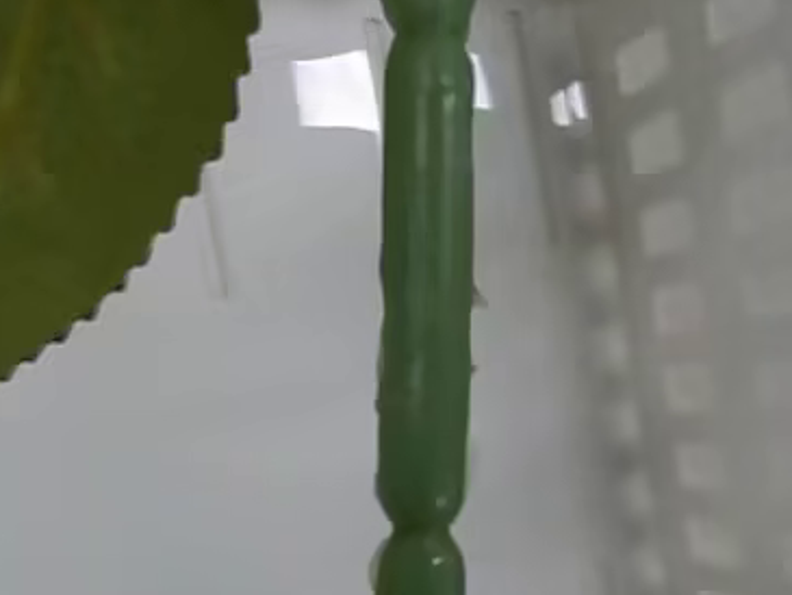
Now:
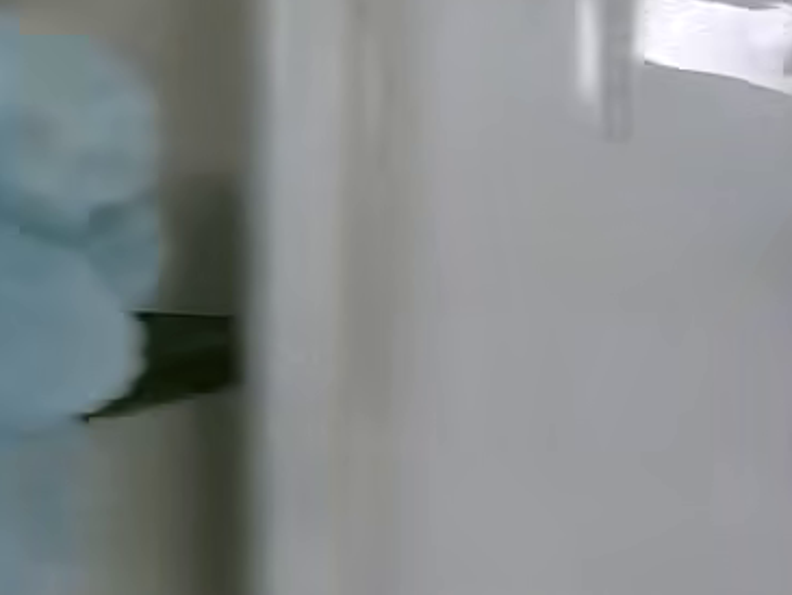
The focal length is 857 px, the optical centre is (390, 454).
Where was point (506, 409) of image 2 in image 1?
[14, 549]
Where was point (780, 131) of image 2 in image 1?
[179, 289]
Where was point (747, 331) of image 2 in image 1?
[197, 441]
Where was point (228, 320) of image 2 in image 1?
out of view
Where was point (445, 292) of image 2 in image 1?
out of view
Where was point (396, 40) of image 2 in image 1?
out of view
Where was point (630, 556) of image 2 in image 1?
out of view
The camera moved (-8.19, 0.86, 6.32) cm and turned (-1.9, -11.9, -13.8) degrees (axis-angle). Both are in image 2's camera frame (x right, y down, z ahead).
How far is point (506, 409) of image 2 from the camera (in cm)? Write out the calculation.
Same point in image 1: (14, 549)
Lens distortion: small
Without the rotation = (14, 549) rotated by (1.9, 11.9, 13.8) degrees = (203, 450)
Parallax in x = 203 - 506 = -303 px
Pixels from centre = 203 - 390 = -187 px
Depth = (focal length * move right - pixels from centre * move ahead) / parallax = (857 * (-8.19) - (-187) * 6.32) / (-303) = (-7018.83 - (-1181.84)) / (-303) = -5836.99 / (-303) = 19.3 cm
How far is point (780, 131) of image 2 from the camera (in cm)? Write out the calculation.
Same point in image 1: (179, 289)
Lens distortion: small
Without the rotation = (179, 289) rotated by (1.9, 11.9, 13.8) degrees = (406, 240)
Parallax in x = 406 - 780 = -374 px
Pixels from centre = 406 - 390 = 16 px
Depth = (focal length * move right - pixels from centre * move ahead) / parallax = (857 * (-8.19) - 16 * 6.32) / (-374) = (-7018.83 - 101.12) / (-374) = -7119.95 / (-374) = 19.0 cm
